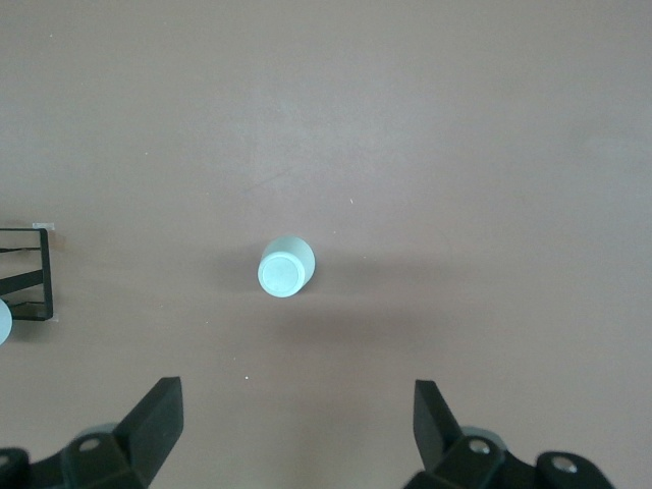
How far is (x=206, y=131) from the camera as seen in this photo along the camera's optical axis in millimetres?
530

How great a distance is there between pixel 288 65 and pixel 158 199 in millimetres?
253

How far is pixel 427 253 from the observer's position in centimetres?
55.1

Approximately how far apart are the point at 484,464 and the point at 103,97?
0.602 m

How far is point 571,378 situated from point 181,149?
64.6cm

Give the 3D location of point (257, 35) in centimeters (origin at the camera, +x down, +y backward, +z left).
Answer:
(-27.6, -51.2, 9.3)

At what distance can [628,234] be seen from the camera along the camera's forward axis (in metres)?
0.545

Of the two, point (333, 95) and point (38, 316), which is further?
point (38, 316)

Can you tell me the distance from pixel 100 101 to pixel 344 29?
13.38 inches

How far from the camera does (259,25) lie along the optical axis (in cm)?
51.0

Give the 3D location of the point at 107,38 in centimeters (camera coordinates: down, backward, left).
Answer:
(-27.4, -51.3, 29.1)

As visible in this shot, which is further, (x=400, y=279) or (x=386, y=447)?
(x=386, y=447)

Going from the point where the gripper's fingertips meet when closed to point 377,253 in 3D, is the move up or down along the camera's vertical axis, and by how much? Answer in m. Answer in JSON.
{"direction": "up", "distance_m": 0.050}

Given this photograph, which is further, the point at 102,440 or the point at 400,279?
the point at 400,279

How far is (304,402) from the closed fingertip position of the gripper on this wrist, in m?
0.454

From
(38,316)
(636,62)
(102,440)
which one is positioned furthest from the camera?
(38,316)

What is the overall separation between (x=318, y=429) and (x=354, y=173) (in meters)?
0.380

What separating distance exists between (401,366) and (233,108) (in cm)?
43.1

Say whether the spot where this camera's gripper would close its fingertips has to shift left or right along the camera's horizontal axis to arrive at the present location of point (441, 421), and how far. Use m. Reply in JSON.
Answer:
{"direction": "right", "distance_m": 0.045}

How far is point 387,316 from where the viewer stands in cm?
56.4

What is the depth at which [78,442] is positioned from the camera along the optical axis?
0.107m

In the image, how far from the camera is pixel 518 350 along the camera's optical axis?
570 mm

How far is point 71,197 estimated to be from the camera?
543mm

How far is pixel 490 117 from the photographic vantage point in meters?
0.524

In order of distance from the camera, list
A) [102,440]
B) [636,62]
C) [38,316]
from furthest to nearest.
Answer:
1. [38,316]
2. [636,62]
3. [102,440]

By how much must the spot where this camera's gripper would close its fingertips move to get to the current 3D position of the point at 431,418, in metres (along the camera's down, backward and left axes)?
(-0.006, 0.042, -0.043)

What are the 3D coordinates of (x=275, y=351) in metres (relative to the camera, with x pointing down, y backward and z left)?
(0.154, -0.573, 0.077)
